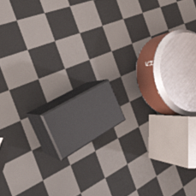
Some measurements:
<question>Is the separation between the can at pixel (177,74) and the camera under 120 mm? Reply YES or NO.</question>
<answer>NO</answer>
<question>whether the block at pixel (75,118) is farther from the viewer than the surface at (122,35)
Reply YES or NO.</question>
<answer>NO</answer>
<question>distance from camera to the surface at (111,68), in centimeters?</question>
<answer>About 27.5 cm from the camera.</answer>
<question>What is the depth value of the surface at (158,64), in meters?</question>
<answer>Somewhere near 0.259 m.</answer>
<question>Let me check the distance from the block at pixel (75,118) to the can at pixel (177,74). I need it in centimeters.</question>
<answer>The distance is about 11.5 cm.</answer>
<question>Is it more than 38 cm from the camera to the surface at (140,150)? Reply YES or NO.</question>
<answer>NO</answer>
